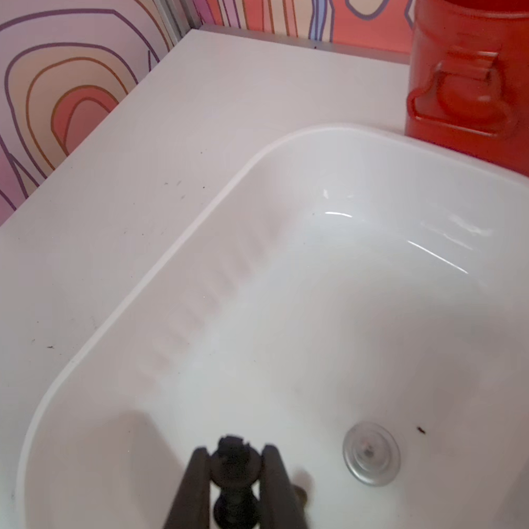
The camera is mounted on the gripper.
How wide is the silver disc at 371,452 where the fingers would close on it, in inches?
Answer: 1.1 inches
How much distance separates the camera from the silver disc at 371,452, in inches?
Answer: 6.8 inches
